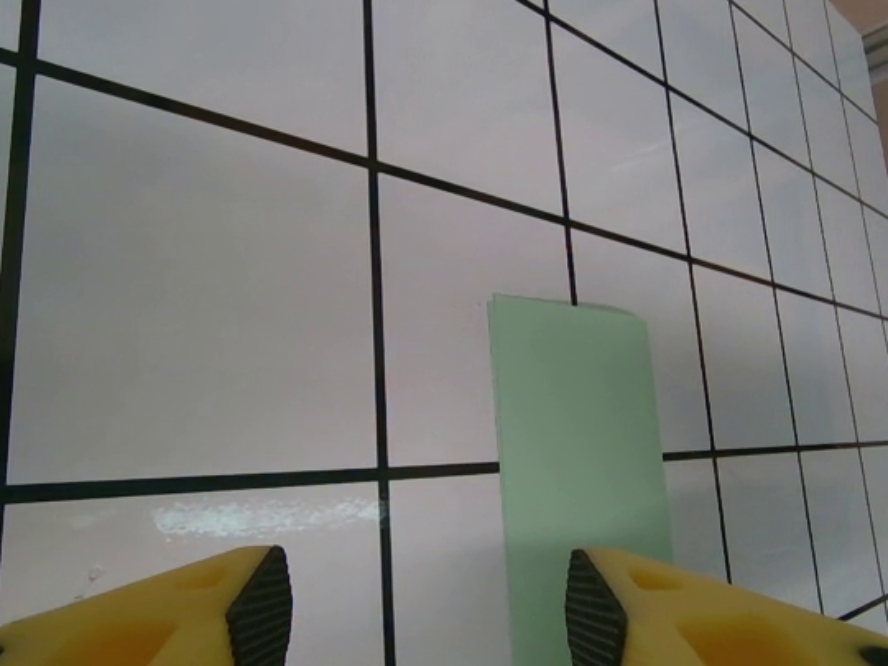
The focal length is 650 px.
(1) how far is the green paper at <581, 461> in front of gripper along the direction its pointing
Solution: 5.5in
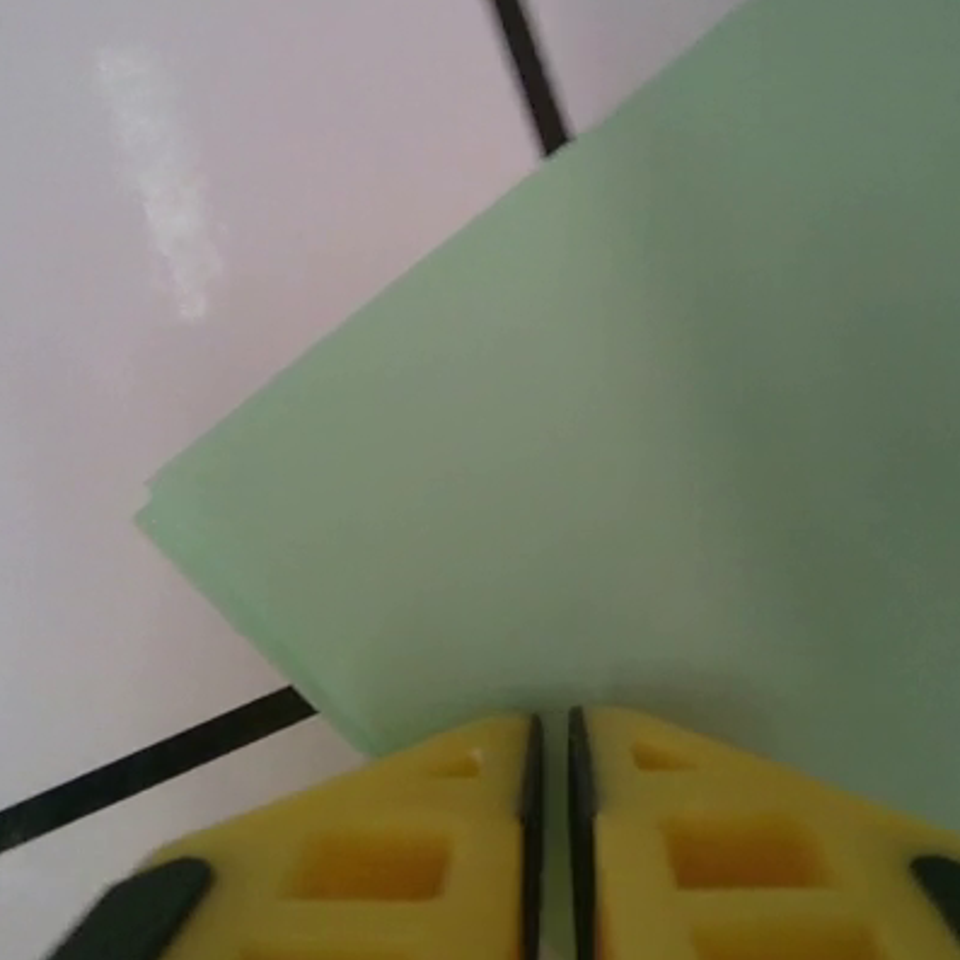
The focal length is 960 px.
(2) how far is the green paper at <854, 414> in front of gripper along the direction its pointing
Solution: 1.2in
